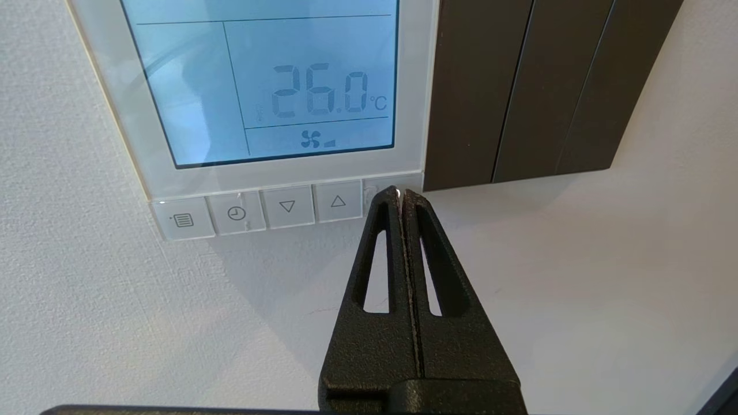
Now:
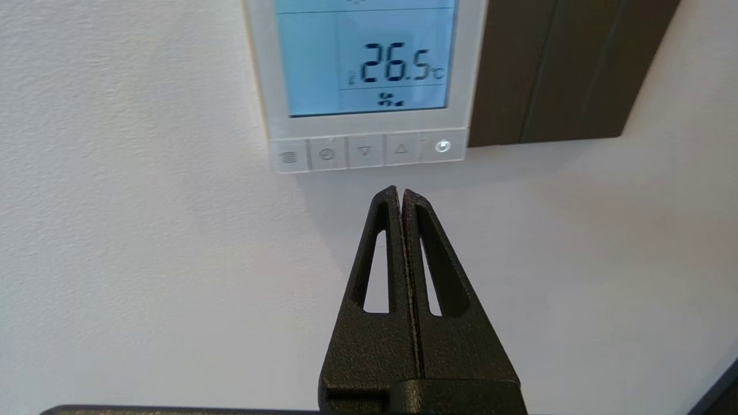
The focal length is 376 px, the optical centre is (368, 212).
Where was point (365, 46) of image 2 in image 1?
[275, 69]
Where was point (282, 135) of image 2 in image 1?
[169, 193]
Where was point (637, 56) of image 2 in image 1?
[631, 74]
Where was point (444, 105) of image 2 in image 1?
[390, 143]
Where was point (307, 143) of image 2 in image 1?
[206, 201]
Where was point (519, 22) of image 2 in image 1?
[484, 33]
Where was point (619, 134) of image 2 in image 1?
[609, 165]
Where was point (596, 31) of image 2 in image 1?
[582, 44]
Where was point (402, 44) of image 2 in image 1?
[326, 65]
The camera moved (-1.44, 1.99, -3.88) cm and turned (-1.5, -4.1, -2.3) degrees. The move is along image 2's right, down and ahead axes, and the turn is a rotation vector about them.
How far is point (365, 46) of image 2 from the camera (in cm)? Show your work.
In image 1: (275, 69)
Lens distortion: small
With the camera's turn undone = (275, 69) rotated by (1.5, 4.1, 2.3) degrees = (308, 57)
Parallax in x = 308 - 365 = -57 px
Pixels from centre = 308 - 368 = -60 px
Depth = (focal length * move right - pixels from centre * move ahead) / parallax = (376 * (-1.44) - (-60) * (-3.88)) / (-57) = (-541.44 - 232.8) / (-57) = -774.24 / (-57) = 13.6 cm
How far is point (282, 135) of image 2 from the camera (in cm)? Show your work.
In image 1: (169, 193)
Lens distortion: small
With the camera's turn undone = (169, 193) rotated by (1.5, 4.1, 2.3) degrees = (203, 177)
Parallax in x = 203 - 282 = -79 px
Pixels from centre = 203 - 368 = -165 px
Depth = (focal length * move right - pixels from centre * move ahead) / parallax = (376 * (-1.44) - (-165) * (-3.88)) / (-79) = (-541.44 - 640.2) / (-79) = -1181.64 / (-79) = 15.0 cm
